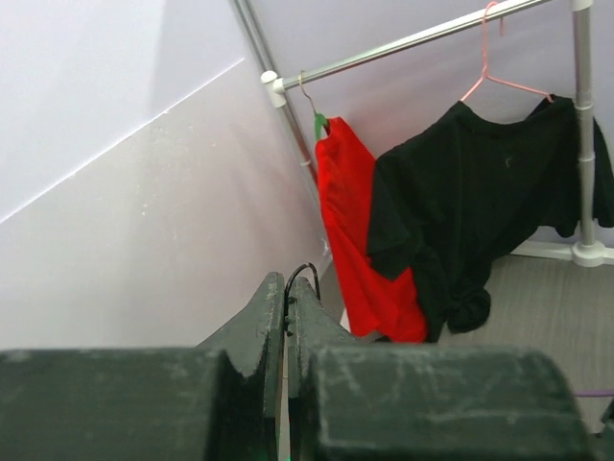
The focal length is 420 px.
**Does the spot at pixel (x=76, y=289) fall at a range of less than 1500 millimetres from the camera?**
yes

**Tell me how far into the scene the spot at pixel (x=590, y=341) sits, measured from the camera. Don't use digits.**
seven hundred thirty-seven millimetres

**Which is at a greater distance from the camera, the spot at pixel (x=60, y=174) or the spot at pixel (x=190, y=262)?**
the spot at pixel (x=190, y=262)

**please estimate depth for the spot at pixel (x=117, y=150)
Don't use digits.**
six hundred ninety millimetres

**Verify: the spot at pixel (x=12, y=197) has smaller depth from the camera than the spot at pixel (x=449, y=334).**
yes

**Report the point-to-point distance between the spot at pixel (x=117, y=150) and the spot at pixel (x=60, y=174). Don't use digits.**
one hundred four millimetres

